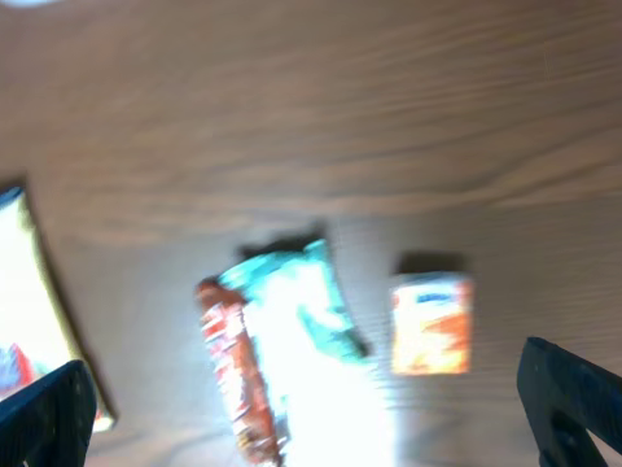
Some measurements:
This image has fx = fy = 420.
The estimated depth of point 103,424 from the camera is 376 mm.
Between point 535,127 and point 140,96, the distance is 291 mm.
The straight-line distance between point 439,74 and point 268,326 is 220 mm.
